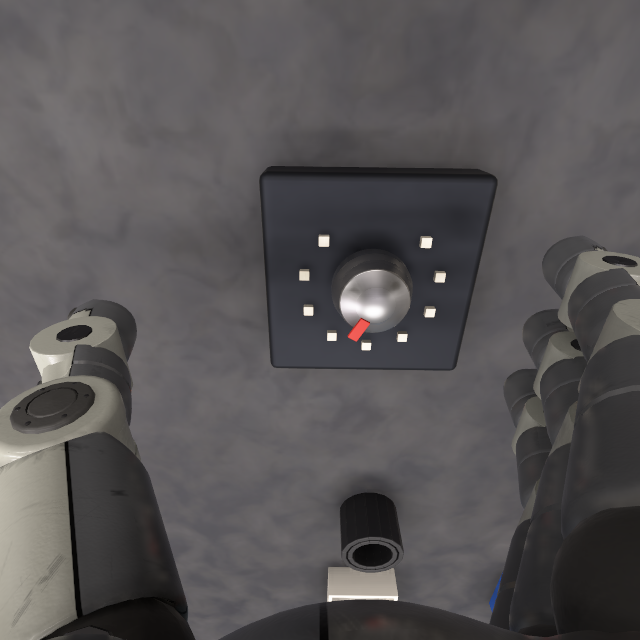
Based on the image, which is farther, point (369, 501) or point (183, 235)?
point (369, 501)

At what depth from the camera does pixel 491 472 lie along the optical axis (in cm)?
35.6

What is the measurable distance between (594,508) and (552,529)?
32mm

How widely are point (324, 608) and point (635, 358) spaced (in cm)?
7.0

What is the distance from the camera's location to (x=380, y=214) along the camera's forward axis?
21.1 cm

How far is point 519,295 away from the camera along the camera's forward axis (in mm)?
267

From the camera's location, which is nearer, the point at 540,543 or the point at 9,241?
the point at 540,543

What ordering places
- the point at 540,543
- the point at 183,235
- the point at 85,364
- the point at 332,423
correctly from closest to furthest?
the point at 540,543, the point at 85,364, the point at 183,235, the point at 332,423

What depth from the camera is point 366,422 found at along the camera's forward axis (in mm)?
327

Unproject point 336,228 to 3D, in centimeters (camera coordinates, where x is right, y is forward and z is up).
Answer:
(0.9, 21.5, 5.2)

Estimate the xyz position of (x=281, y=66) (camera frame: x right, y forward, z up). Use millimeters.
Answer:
(-21, 203, 135)

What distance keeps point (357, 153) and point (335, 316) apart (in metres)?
0.098

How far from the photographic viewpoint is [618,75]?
20.4cm

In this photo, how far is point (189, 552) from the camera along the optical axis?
424 millimetres

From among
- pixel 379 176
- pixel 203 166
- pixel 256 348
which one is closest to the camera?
pixel 379 176

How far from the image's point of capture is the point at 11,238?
25.1 cm

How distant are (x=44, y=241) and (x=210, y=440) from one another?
0.658 feet

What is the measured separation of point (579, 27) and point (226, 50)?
0.182 meters

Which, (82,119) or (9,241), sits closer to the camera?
(82,119)

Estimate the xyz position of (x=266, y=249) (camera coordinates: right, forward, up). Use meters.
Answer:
(-0.031, 0.222, 0.041)

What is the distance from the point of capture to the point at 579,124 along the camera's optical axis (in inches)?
8.48

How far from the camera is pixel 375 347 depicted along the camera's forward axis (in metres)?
0.254

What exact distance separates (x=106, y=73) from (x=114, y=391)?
195mm
